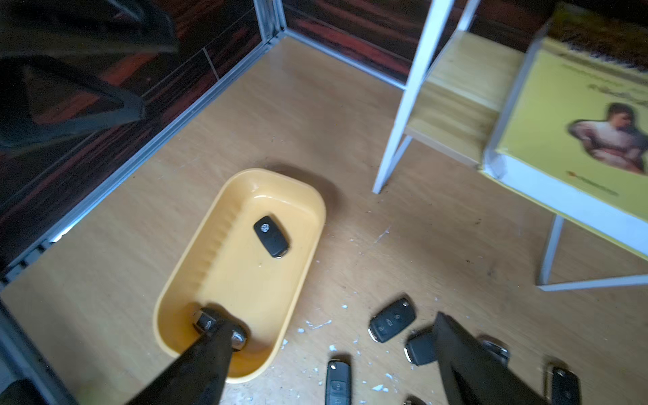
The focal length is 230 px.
Question: What's the camera depth reading for the car key at pixel column 272, row 235 in cm? Number only.
Answer: 37

Question: Between the storage box at pixel column 210, row 252 and the car key at pixel column 272, row 235, how far is it in cm? Number only.
Answer: 10

Question: Distance between the surface at column 137, row 72 and the surface at column 385, row 187 please
(Unit: cm) Number only.
Answer: 52

Question: Would you say the storage box at pixel column 210, row 252 lies more than 30 centimeters from where the camera is?
Answer: Yes.

Question: Could you estimate how far the surface at column 104, row 236 is from the camera in cm? Number only.
Answer: 39

Question: Range to the surface at column 82, row 184 in cm? Number only.
Answer: 45

